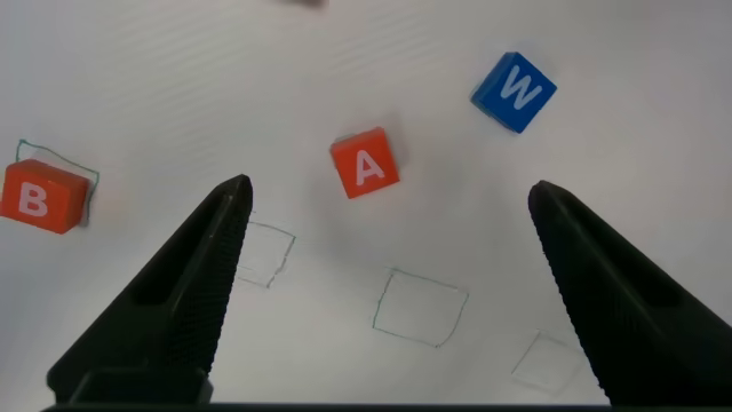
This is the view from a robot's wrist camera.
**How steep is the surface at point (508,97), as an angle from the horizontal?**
5°

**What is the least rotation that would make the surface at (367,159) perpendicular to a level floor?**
89°

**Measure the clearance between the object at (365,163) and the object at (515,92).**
0.048 m

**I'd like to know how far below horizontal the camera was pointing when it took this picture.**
68°

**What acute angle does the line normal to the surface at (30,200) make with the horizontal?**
89°

